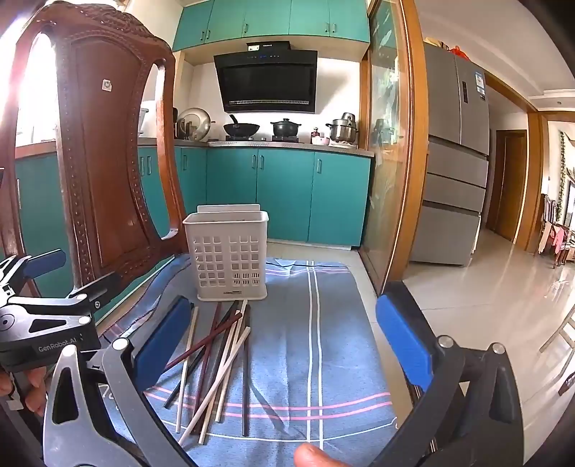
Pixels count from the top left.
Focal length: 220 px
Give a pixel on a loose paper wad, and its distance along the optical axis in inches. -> No loose paper wad in view, so I can't say.
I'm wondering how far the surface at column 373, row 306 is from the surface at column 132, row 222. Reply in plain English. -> About 44.6 in, straight-line.
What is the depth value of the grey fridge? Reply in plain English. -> It's roughly 48.5 in from the lens.
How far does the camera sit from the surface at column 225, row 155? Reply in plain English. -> Roughly 62.5 in.
